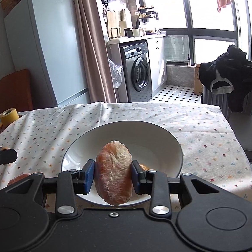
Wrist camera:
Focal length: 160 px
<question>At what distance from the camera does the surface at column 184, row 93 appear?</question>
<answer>8 feet</answer>
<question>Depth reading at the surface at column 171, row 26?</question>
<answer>8 feet</answer>
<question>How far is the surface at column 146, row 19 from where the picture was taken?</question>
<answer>8 feet</answer>
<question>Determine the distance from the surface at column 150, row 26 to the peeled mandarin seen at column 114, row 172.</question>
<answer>9 feet</answer>
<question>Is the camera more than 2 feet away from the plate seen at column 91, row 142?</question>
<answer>no</answer>
